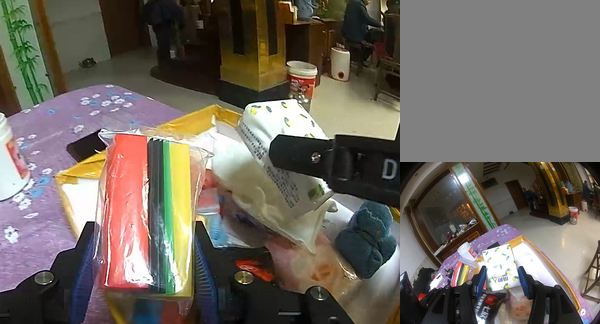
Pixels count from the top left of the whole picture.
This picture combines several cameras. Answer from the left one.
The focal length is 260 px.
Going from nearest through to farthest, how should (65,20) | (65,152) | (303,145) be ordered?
1. (303,145)
2. (65,152)
3. (65,20)

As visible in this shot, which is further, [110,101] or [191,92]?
[191,92]

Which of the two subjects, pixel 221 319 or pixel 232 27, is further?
pixel 232 27

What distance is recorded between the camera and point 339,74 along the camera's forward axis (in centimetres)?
282.4

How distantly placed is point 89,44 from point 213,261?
4843 millimetres

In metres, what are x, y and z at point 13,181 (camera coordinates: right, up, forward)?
(-0.250, -0.028, 0.287)

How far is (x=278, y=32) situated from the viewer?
6.387 feet

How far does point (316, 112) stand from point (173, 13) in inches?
76.60

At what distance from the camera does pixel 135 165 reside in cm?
11.1

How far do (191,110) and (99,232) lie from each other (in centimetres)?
224.6

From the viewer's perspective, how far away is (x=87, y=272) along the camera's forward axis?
0.078 m

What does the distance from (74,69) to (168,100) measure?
254.2 cm

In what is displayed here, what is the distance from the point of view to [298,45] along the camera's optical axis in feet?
7.482

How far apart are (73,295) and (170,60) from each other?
3291 mm

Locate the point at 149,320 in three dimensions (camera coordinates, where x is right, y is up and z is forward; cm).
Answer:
(-2.7, -10.3, 14.4)

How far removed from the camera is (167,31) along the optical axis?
9.609ft

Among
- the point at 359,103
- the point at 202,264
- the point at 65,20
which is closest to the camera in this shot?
the point at 202,264

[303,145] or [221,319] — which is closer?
[221,319]

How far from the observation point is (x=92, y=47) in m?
4.060

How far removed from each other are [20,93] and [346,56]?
10.940 feet

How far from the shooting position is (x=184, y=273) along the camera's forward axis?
0.299 feet

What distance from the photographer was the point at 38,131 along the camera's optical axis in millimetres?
457

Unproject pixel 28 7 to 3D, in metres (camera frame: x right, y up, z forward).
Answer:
(-0.788, 0.778, 0.898)
